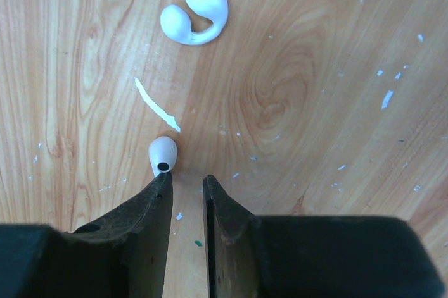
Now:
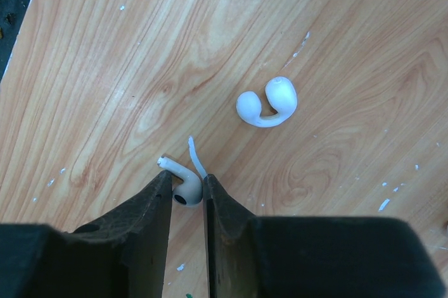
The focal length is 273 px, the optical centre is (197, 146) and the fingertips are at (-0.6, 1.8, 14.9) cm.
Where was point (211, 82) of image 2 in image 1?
[133, 10]
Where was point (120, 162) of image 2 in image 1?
[83, 124]
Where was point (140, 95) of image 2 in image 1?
[72, 49]
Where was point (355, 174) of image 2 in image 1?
[336, 70]
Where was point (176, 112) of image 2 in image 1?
[112, 56]
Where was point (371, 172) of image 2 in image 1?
[358, 62]
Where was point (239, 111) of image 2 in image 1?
[166, 33]
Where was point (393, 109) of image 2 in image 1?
out of view
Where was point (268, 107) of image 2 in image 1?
[202, 19]
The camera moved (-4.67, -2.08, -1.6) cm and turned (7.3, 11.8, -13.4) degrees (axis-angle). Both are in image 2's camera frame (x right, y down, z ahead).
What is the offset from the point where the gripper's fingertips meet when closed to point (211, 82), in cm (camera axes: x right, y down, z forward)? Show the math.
In image 1: (133, 10)
Lens distortion: small
Without the rotation = (133, 10) rotated by (-7.3, -11.8, 13.4) degrees = (106, 27)
Parallax in x = 106 - 211 = -105 px
Pixels from centre = 106 - 197 = -91 px
Depth = (focal length * move right - pixels from centre * move ahead) / parallax = (273 * (-4.67) - (-91) * (-1.6)) / (-105) = (-1274.91 - 145.6) / (-105) = -1420.51 / (-105) = 13.5 cm
Right of the camera = (x - centre x) * depth / focal length = (211 - 197) * 13.5 / 273 = 0.7 cm
Down from the camera = (y - centre y) * depth / focal length = (82 - 146) * 13.5 / 273 = -3.2 cm
From the fingertips = (right, down, depth) - fingertips = (0.7, -3.2, 13.5) - (-0.6, 1.8, 14.9) = (1.3, -5.0, -1.4) cm
Between the fingers? no
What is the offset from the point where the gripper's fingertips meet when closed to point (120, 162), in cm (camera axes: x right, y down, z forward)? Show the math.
In image 1: (83, 124)
Lens distortion: small
Without the rotation = (83, 124) rotated by (-7.3, -11.8, 13.4) degrees = (17, 123)
Parallax in x = 17 - 120 = -103 px
Pixels from centre = 17 - 197 = -180 px
Depth = (focal length * move right - pixels from centre * move ahead) / parallax = (273 * (-4.67) - (-180) * (-1.6)) / (-103) = (-1274.91 - 288) / (-103) = -1562.91 / (-103) = 15.2 cm
Right of the camera = (x - centre x) * depth / focal length = (120 - 197) * 15.2 / 273 = -4.3 cm
Down from the camera = (y - centre y) * depth / focal length = (162 - 146) * 15.2 / 273 = 0.9 cm
From the fingertips = (right, down, depth) - fingertips = (-4.3, 0.9, 15.2) - (-0.6, 1.8, 14.9) = (-3.7, -0.9, 0.3) cm
Between the fingers? maybe
